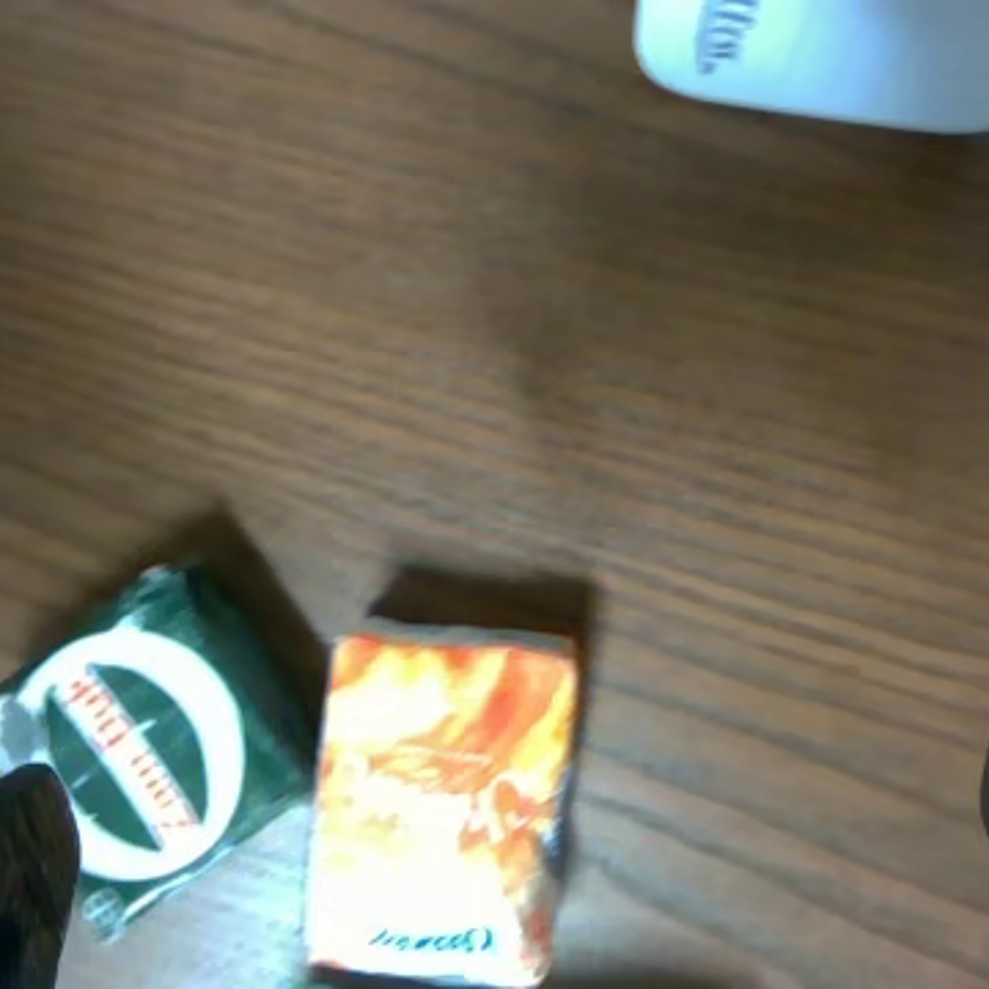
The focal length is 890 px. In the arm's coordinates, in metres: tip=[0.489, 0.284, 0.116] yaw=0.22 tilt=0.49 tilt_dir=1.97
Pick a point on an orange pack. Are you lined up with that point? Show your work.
Orange pack: at (449, 701)
Where the gripper would land: (545, 681)
Offset right in the picture ~ -0.021 m
Offset up in the picture ~ -0.005 m
Picture right, in the arm's axes = (cos(yaw), sin(yaw)) = (cos(0.22), sin(0.22)) = (0.976, 0.218)
Picture up, in the arm's axes = (-sin(yaw), cos(yaw)) = (-0.218, 0.976)
Move = offset right * picture right + offset up * picture up = -0.021 * (0.976, 0.218) + (-0.005) * (-0.218, 0.976) = (-0.019, -0.009) m
Target = tip + move = (0.489, 0.284) + (-0.019, -0.009) = (0.470, 0.275) m
Length of the move = sqrt((-0.019)**2 + (-0.009)**2) = 0.021 m
Lined up (within 0.02 m)? 0.021 >= 0.02, so no
